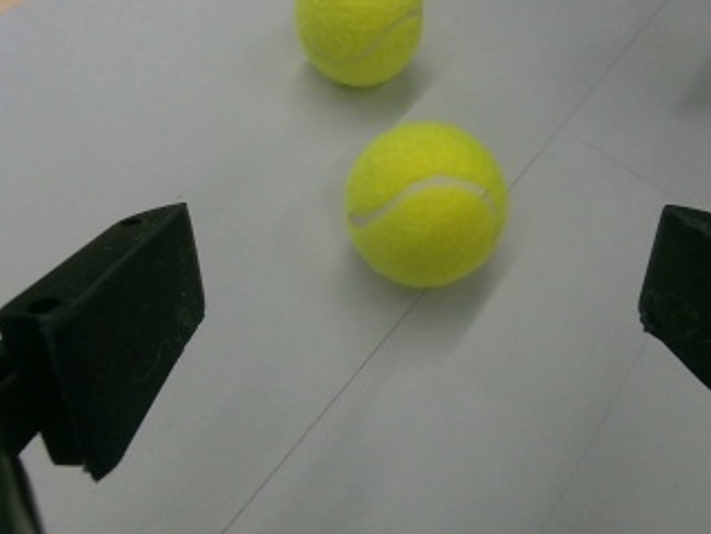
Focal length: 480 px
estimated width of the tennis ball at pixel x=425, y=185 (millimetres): 62
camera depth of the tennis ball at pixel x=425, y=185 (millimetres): 170
